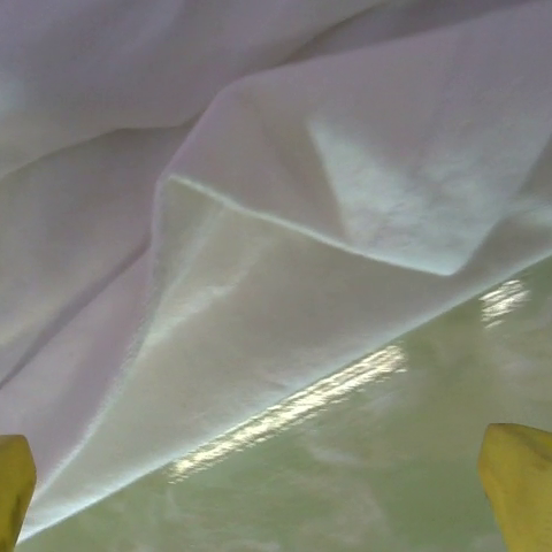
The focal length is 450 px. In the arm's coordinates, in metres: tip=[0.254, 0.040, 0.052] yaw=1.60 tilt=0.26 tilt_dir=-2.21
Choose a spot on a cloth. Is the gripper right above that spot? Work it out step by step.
Cloth: pixel (354, 184)
Spot straight below the gripper: (282, 361)
Offset right in the image ~ 0.019 m
Offset up in the image ~ 0.051 m
Image right, in the arm's axes = (cos(yaw), sin(yaw)) = (cos(1.60), sin(1.60)) = (-0.029, 1.000)
Image up, in the arm's axes = (-sin(yaw), cos(yaw)) = (-1.000, -0.029)
Move = offset right * image right + offset up * image up = 0.019 * (-0.029, 1.000) + 0.051 * (-1.000, -0.029) = (-0.052, 0.018) m
Goal = tip + move = (0.254, 0.040) + (-0.052, 0.018) = (0.202, 0.058) m
Length of the move = sqrt((-0.052)**2 + 0.018**2) = 0.055 m
Lined up (within 0.02 m)? 0.055 >= 0.02, so no
